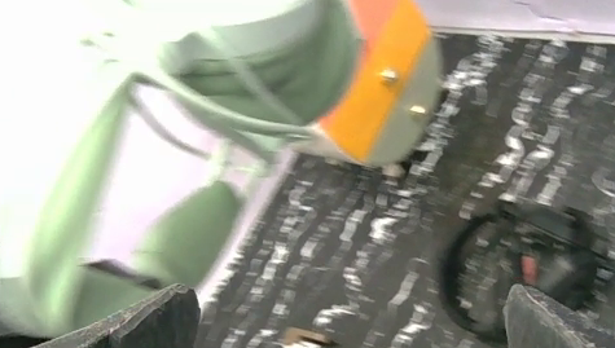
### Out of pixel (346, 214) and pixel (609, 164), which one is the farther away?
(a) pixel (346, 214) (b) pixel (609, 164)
(a) pixel (346, 214)

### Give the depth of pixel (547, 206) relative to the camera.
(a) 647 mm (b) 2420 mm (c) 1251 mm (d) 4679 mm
(a) 647 mm

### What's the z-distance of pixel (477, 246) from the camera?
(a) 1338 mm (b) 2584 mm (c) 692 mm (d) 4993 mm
(c) 692 mm

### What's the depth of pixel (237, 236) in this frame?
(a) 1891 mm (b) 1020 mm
(b) 1020 mm

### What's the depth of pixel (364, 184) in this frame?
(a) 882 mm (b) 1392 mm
(a) 882 mm

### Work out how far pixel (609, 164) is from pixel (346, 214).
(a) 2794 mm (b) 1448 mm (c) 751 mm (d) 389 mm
(d) 389 mm

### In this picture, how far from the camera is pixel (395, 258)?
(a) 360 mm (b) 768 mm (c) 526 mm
(b) 768 mm

